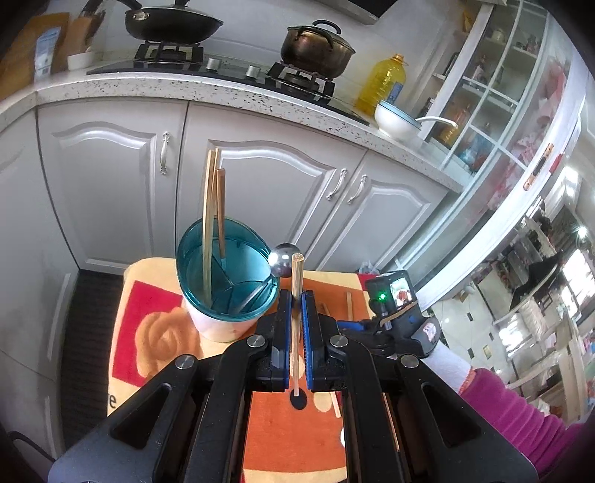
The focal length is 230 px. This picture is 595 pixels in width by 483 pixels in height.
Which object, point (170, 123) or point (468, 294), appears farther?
point (468, 294)

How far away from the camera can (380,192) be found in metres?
0.660

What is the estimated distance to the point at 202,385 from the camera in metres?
0.063

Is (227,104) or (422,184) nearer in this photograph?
(227,104)

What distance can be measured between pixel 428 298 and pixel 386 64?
3.305ft

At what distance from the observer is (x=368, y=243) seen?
2.795 ft

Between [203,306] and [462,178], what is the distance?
96.0 centimetres

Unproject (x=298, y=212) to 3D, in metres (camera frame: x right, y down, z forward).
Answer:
(0.013, -0.088, 0.658)

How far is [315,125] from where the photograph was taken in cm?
44.0

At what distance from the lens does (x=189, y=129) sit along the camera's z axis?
40.6cm

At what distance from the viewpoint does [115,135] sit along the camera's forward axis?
13.77 inches

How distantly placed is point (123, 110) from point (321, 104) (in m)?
0.457

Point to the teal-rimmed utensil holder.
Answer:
[223,312]

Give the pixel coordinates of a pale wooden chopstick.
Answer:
(296,282)

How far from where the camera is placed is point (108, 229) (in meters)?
0.529

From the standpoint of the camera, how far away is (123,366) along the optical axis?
8.21 inches

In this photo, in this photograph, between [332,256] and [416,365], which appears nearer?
[416,365]

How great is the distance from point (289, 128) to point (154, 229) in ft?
1.541

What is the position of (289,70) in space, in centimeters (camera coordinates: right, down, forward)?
(-1.5, -58.7, 61.6)

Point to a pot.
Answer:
(316, 48)

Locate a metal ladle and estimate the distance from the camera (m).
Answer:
[283,259], 0.266 m
